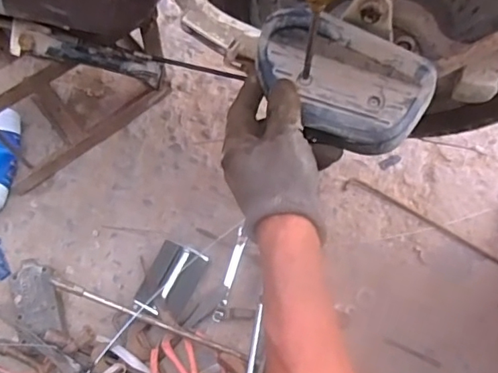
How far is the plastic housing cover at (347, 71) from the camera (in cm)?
41.6
